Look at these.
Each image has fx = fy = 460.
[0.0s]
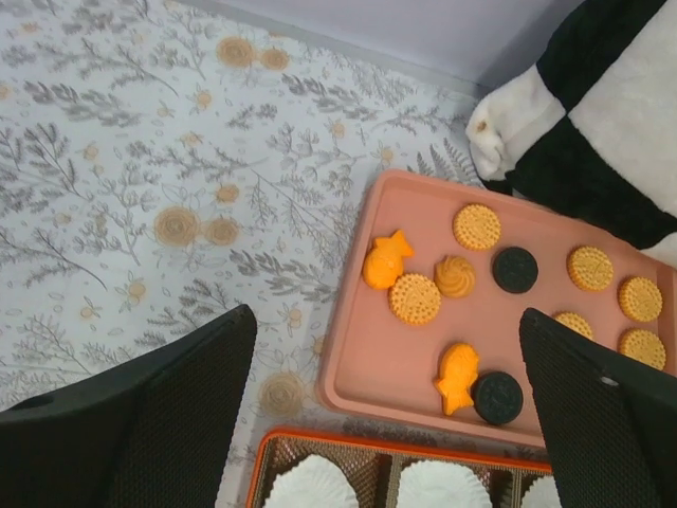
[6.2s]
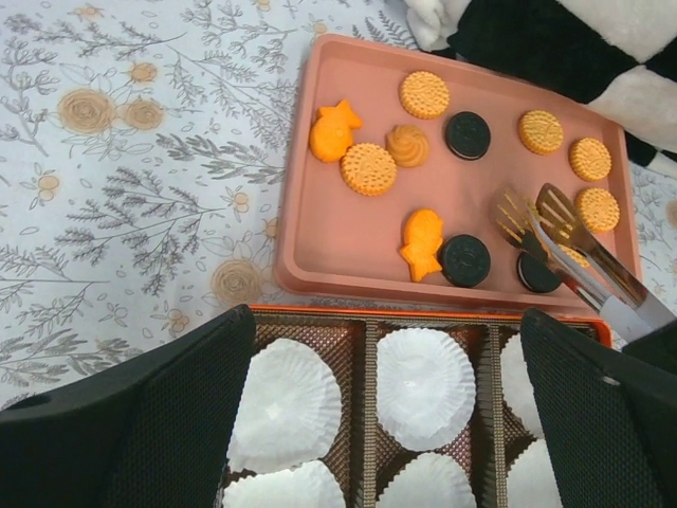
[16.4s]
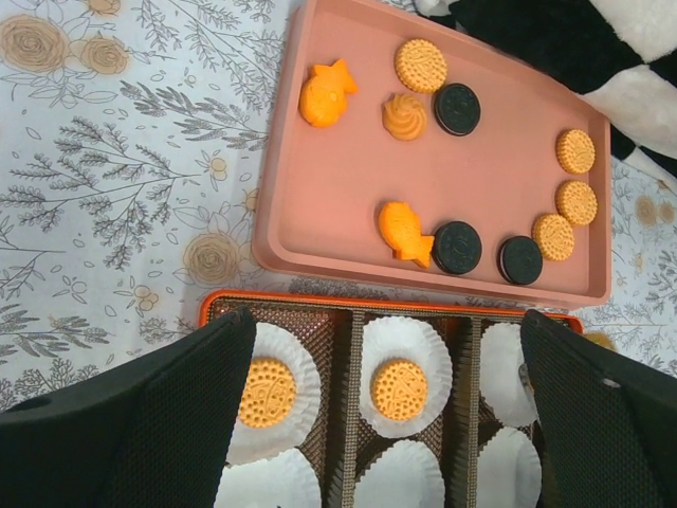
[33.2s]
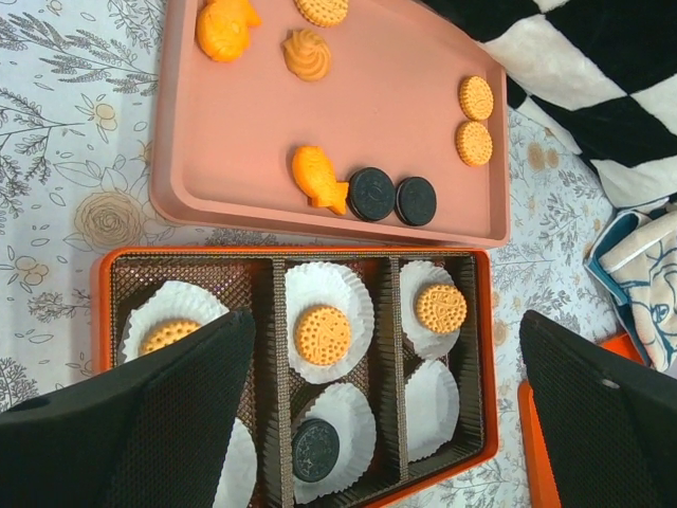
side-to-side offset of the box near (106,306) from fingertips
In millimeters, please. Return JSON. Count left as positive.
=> {"left_mm": 158}
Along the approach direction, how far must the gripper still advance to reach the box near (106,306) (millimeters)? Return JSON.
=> {"answer_mm": 59}
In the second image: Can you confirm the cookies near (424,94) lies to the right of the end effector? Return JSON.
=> {"answer": true}
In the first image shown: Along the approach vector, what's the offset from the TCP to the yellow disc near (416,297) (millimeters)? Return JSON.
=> {"answer_mm": 160}
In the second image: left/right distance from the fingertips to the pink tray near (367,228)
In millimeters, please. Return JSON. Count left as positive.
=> {"left_mm": 22}
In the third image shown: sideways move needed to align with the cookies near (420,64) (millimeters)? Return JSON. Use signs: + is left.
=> {"left_mm": -24}
